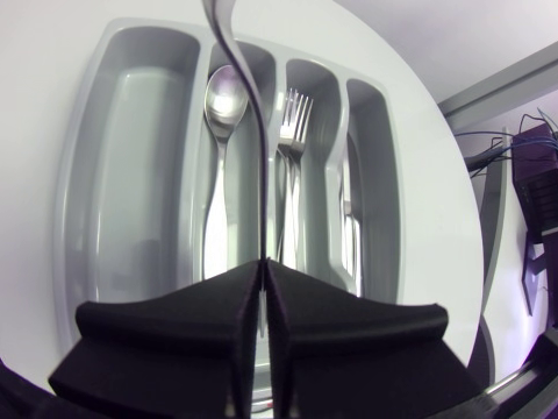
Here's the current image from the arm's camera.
How far is the spoon seen at [221, 99] from me, looking through this camera?
About 20.8 cm.

Need depth of point [317, 49] from the camera.
About 30.4 cm.

What distance separates point [249, 26] from the camera?
I'd say 26.5 cm.

how far behind point [250, 130], depth-wise, is point [367, 107]?
That's about 3.8 cm.

I want to know how far the spoon seen at [221, 99] is from point [250, 130].
Roughly 4.0 cm in a straight line.

Could you estimate how far point [266, 58] is from the camera?
20.1 cm from the camera.

